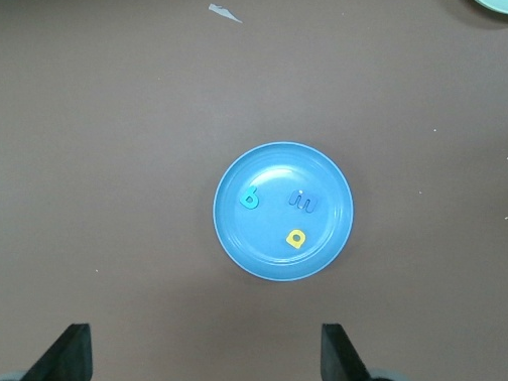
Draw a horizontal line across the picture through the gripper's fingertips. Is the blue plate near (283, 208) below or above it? In the picture, the blue plate near (283, 208) is above the gripper's fingertips.
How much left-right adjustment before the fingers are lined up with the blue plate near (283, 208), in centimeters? About 8 cm right.
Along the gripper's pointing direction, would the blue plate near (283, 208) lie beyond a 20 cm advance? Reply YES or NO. YES.
